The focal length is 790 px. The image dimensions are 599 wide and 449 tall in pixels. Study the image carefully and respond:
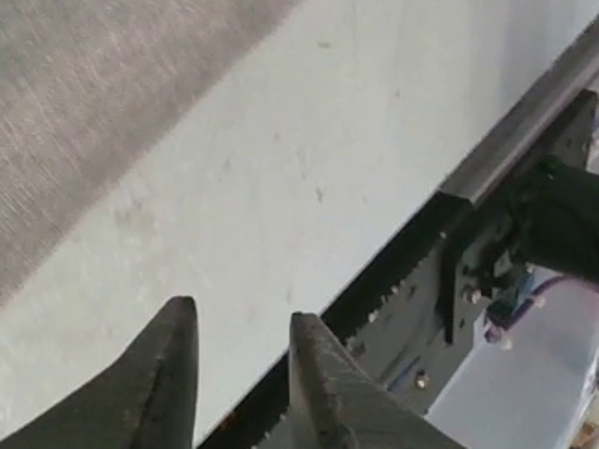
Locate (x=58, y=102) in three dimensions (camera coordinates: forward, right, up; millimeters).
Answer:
(182, -56, 29)

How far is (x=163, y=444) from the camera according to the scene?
8.7 cm

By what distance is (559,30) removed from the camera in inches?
18.33

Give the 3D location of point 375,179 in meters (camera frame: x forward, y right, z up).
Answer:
(0.334, 0.031, 0.019)

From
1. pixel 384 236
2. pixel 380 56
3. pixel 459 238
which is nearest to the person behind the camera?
pixel 380 56

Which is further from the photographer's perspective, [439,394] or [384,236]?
[439,394]

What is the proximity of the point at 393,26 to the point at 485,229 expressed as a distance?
16.3 centimetres

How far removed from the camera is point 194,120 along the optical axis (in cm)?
22.7

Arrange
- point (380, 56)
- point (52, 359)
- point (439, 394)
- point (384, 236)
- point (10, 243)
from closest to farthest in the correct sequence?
1. point (10, 243)
2. point (52, 359)
3. point (380, 56)
4. point (384, 236)
5. point (439, 394)

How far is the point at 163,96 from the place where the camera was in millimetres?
209

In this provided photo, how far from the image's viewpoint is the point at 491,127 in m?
0.425

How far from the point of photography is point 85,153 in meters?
0.193

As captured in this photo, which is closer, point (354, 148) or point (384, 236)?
point (354, 148)

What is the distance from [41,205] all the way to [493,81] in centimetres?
28.1

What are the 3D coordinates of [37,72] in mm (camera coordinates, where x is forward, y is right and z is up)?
(174, -59, 34)

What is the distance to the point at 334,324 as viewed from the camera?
1.170ft

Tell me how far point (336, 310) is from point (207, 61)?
0.164 metres

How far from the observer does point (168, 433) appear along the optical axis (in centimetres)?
9.2

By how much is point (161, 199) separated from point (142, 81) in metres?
0.038

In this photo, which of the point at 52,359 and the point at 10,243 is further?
the point at 52,359

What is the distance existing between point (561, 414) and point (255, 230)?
2.252 feet

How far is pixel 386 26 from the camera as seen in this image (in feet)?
0.989

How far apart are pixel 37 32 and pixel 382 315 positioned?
24.6 cm
